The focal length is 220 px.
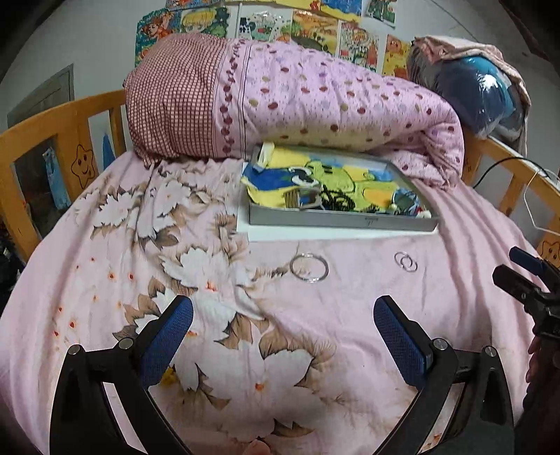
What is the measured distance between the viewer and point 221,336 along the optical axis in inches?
6.78

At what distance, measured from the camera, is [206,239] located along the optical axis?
0.266 metres

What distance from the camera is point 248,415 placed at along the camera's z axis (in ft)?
0.395

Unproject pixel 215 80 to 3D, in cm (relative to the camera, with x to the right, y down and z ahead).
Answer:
(-13.8, -32.8, 35.3)

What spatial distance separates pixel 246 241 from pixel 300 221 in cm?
8.1

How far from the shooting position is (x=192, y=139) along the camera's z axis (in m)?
0.404

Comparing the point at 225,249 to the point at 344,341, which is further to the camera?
the point at 225,249

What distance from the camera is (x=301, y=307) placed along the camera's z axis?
0.206 meters

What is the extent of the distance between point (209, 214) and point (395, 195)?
1.082 feet

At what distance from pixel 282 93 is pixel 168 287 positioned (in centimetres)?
41.0

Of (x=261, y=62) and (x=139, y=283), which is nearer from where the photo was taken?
(x=139, y=283)

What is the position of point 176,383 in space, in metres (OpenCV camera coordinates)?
(-0.086, 0.122, 0.132)

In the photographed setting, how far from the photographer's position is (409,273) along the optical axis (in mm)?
254

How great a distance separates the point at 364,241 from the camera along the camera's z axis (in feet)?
0.978

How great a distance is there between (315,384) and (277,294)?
0.330 feet

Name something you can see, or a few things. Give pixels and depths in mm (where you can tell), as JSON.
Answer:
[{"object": "grey tray", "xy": [336, 220], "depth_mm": 305}, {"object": "large silver bangle", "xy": [309, 267]}, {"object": "rolled pink dotted quilt", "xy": [297, 101], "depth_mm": 373}, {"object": "wooden bed rail", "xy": [52, 123]}]

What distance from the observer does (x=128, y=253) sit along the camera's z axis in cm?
21.2

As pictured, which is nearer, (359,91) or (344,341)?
(344,341)
